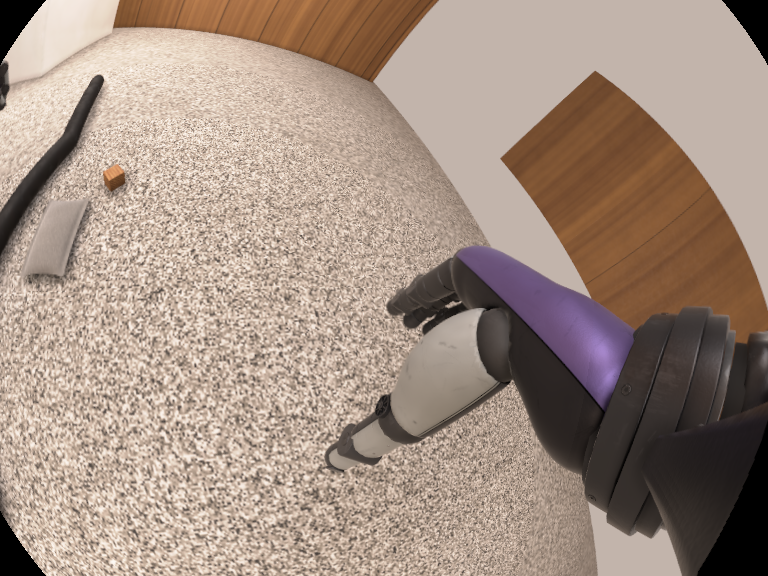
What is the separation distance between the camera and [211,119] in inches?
27.61

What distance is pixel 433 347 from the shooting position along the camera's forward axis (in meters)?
0.133

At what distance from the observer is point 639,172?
2.314 metres

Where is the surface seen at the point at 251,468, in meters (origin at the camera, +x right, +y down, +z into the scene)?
(-0.229, 0.312, 0.350)

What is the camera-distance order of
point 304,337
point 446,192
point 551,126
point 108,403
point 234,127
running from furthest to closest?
point 551,126 → point 446,192 → point 234,127 → point 304,337 → point 108,403

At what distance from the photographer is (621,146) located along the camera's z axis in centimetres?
245.6

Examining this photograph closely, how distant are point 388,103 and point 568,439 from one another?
255.0 cm

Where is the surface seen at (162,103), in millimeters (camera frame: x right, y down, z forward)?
(-846, -704, 593)

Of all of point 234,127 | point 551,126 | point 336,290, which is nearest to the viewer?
point 336,290

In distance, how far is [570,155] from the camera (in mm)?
3163

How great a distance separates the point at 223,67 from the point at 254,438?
172.4 centimetres

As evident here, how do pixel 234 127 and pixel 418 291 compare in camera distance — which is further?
pixel 234 127

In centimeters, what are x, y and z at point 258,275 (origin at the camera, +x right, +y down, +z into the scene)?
(-28.1, -2.8, 55.5)

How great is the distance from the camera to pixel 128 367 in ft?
0.986

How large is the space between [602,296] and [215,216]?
4.306m

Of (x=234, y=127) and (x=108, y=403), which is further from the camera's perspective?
(x=234, y=127)

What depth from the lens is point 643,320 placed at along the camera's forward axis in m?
2.432

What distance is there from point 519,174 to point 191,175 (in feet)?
15.504

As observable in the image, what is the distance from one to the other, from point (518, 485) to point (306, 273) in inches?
37.19

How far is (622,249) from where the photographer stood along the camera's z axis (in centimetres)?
268.7

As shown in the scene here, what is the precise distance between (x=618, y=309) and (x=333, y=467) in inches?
166.20

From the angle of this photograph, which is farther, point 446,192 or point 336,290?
point 446,192

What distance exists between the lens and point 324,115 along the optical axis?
1.162m
